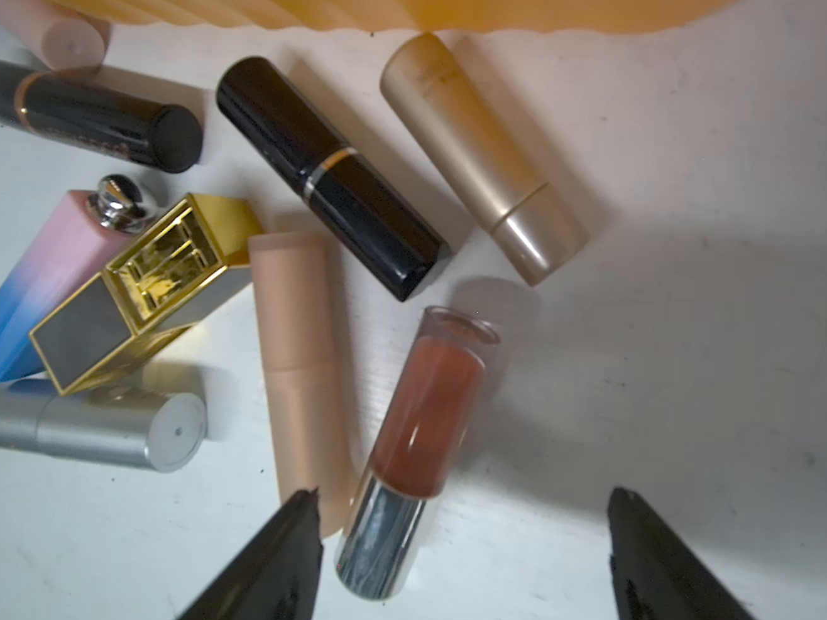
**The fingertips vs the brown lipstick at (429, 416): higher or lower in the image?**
lower

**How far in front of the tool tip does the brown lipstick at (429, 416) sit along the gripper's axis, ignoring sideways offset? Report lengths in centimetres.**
1.9 cm

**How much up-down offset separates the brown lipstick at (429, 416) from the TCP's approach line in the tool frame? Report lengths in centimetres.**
up: 0.9 cm

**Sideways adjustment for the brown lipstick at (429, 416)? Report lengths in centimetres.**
left: 0.8 cm

